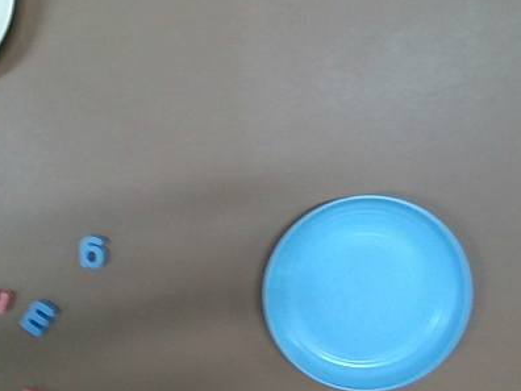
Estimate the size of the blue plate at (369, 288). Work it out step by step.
Actual size ≈ 19.9 cm
Edges: (263, 292), (471, 292)
Size in pixels = 471 - 263 = 208 px
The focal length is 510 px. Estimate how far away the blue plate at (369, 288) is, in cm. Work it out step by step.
Distance = focal length × actual size / size in pixels = 510 × 19.9 / 208 = 48.8 cm
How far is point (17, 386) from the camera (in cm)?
55.4
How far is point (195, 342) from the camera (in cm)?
53.3
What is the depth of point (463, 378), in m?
0.528
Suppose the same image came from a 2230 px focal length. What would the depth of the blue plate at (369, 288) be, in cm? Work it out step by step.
Distance = focal length × actual size / size in pixels = 2230 × 19.9 / 208 = 213.4 cm
